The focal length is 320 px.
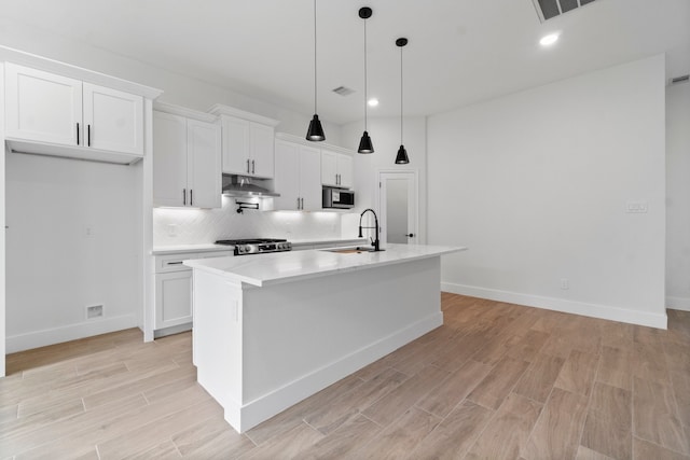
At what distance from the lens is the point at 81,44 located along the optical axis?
10.5 feet

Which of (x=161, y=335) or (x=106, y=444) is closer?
(x=106, y=444)

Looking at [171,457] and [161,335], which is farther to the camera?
[161,335]

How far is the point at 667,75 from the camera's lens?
394cm

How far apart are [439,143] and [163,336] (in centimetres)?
484

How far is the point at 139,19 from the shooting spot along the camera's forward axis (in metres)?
2.88

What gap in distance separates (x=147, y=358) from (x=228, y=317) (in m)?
1.47

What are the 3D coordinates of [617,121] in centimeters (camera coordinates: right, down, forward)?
(326, -130, 380)

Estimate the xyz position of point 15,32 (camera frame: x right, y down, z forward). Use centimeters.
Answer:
(-300, -180, 289)

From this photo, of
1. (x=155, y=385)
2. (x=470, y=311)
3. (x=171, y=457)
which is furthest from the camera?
(x=470, y=311)

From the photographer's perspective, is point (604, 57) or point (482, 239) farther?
point (482, 239)

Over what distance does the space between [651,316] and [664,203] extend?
1.28m

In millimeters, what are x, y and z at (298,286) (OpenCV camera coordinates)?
(-312, 372, 2107)

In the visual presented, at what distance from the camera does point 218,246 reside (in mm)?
3703

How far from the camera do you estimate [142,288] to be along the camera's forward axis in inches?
130

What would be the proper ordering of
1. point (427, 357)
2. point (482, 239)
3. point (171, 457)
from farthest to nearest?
point (482, 239)
point (427, 357)
point (171, 457)

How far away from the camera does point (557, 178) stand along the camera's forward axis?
423 centimetres

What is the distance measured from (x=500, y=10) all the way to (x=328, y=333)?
311 cm

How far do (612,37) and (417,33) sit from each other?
6.52 feet

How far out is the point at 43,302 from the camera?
10.0 ft

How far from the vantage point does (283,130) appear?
5.09 meters

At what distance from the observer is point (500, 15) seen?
2859mm

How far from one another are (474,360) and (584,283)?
2.37m
